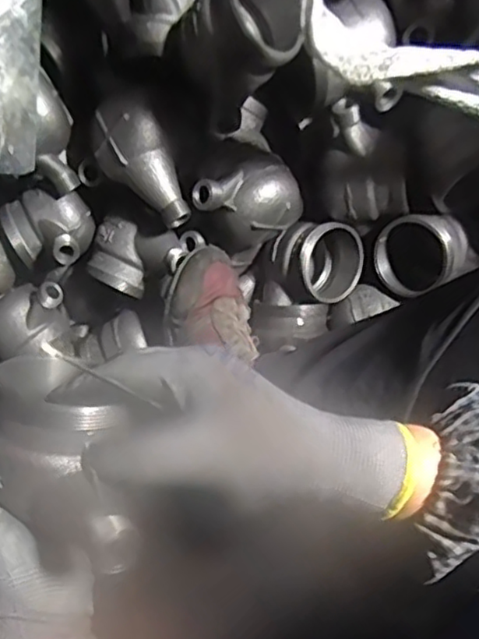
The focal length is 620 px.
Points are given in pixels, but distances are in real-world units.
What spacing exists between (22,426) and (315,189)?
0.45m

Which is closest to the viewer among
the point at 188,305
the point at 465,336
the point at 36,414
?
the point at 36,414

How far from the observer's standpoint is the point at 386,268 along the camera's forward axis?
26.33 inches

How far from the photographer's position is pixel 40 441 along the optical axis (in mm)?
288

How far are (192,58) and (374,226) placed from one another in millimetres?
232

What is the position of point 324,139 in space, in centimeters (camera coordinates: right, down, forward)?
(7.5, -16.2, 64.8)

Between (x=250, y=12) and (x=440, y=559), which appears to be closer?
(x=440, y=559)

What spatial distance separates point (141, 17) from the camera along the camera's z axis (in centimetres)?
58.1

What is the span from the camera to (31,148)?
0.55m

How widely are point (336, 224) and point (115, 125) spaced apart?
23.4 cm

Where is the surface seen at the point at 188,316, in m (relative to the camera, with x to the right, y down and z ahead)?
(-0.049, 0.001, 0.572)

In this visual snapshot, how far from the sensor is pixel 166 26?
1.932ft

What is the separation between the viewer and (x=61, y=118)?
1.920 feet

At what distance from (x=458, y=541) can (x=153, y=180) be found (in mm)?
405

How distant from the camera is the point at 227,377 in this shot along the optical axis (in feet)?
0.95

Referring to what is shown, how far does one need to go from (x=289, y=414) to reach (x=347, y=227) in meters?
0.41

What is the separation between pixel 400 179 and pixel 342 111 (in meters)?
0.08

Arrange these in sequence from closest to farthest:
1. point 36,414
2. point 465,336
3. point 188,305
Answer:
1. point 36,414
2. point 465,336
3. point 188,305

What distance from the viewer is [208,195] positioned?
1.884ft

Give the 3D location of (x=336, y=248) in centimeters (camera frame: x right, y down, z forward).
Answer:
(9.6, -6.6, 68.9)

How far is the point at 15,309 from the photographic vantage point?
64.1cm

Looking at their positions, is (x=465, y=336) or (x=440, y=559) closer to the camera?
(x=440, y=559)

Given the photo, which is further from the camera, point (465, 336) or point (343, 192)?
point (343, 192)
